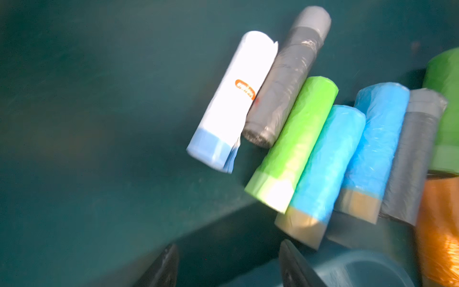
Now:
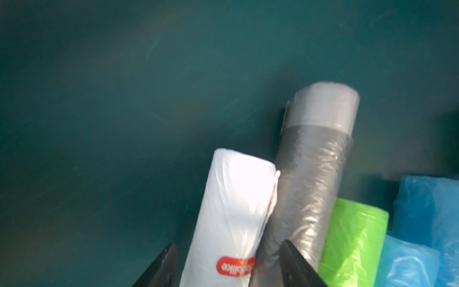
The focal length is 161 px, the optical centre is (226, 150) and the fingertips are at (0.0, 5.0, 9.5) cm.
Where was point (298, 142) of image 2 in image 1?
[292, 36]
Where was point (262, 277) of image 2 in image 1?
[256, 108]
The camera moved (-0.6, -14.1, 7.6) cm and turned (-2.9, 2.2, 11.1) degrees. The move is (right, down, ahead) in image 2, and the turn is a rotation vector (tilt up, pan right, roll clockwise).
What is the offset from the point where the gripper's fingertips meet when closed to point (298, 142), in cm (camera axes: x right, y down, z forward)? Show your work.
Same point in image 1: (292, 36)
Lens distortion: small, but non-square pixels can throw off triangulation
Estimated depth: about 10.9 cm
Right of the camera = (x - centre x) * depth / focal length = (298 - 226) * 10.9 / 161 = 4.9 cm
Down from the camera = (y - centre y) * depth / focal length = (142 - 150) * 10.9 / 161 = -0.5 cm
From the fingertips = (right, down, depth) - fingertips = (4.9, -0.5, 10.9) - (0.0, 5.0, 9.5) = (4.9, -5.5, 1.4) cm
Would the fingertips close on that exact spot? no
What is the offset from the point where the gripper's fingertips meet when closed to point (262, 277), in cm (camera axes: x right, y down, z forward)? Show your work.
Same point in image 1: (256, 108)
Lens distortion: small
With the camera's turn undone = (256, 108) rotated by (2.9, -2.2, -11.1) degrees = (241, 95)
Shift in y = 95 - 277 = -182 px
Pixels from centre = 95 - 150 = -55 px
Depth = (focal length * move down - pixels from centre * move ahead) / shift = (161 * (-14.1) - (-55) * 7.6) / (-182) = (-2270.1 - (-418)) / (-182) = -1852.1 / (-182) = 10.2 cm
Right of the camera: about 2.2 cm
Down from the camera: about 7.5 cm
From the fingertips = (right, down, depth) - fingertips = (2.2, 7.5, 10.2) - (0.0, 5.0, 9.5) = (2.2, 2.5, 0.7) cm
Would the fingertips close on that exact spot? no
